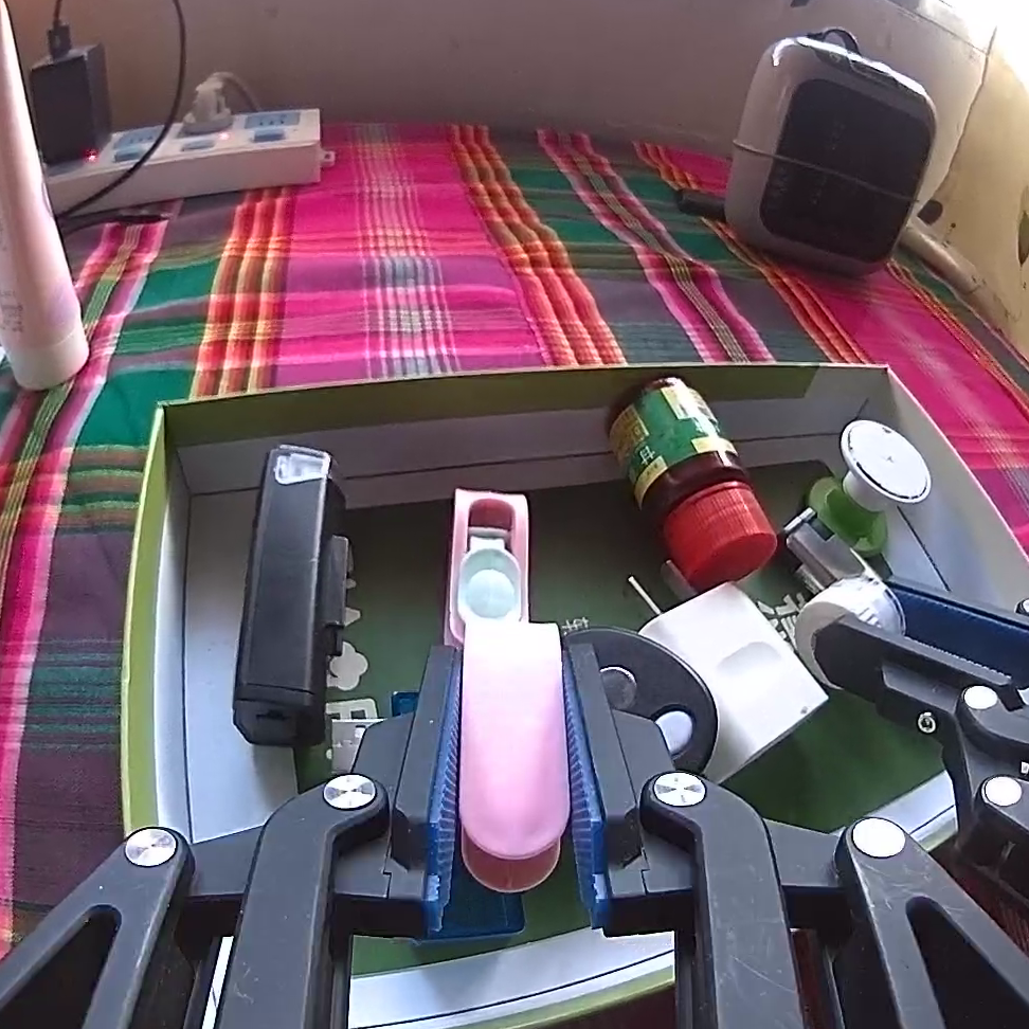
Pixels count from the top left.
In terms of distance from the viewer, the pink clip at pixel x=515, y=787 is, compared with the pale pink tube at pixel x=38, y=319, closer.
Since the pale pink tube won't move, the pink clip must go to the left in the image to meet it.
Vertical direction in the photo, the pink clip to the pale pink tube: up.
